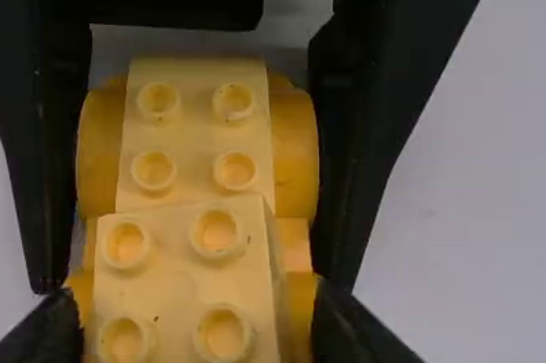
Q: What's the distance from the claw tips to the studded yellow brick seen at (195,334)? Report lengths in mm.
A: 13
